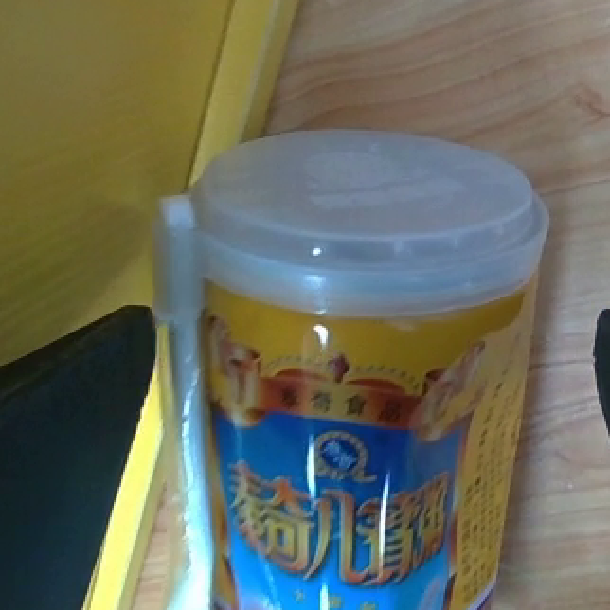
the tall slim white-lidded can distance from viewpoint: 119 millimetres
